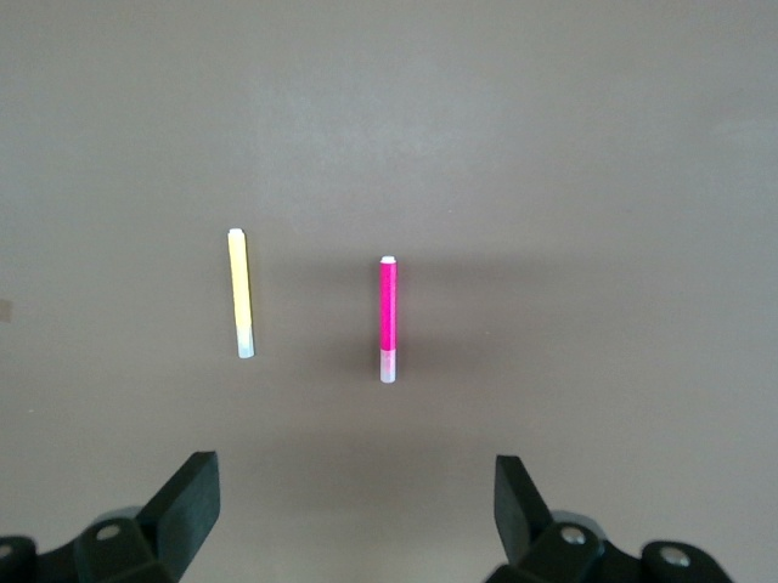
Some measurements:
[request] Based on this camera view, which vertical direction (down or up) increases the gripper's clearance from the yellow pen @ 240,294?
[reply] down
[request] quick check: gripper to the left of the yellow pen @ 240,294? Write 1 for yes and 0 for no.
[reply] 0
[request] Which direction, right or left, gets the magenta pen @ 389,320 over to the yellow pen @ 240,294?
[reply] left
